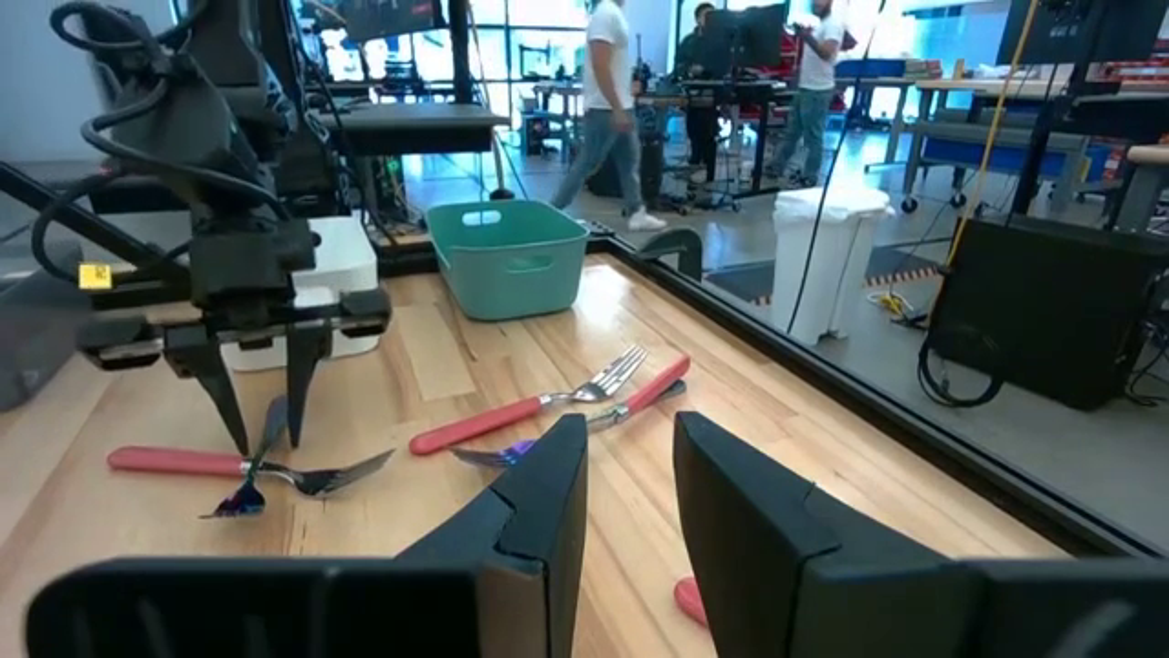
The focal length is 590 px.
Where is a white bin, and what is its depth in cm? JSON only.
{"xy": [853, 203], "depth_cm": 221.6}
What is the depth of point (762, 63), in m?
4.246
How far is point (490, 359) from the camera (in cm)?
51.8
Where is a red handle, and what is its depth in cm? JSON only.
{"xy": [468, 428], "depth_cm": 40.7}
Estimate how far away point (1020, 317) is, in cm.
205.7
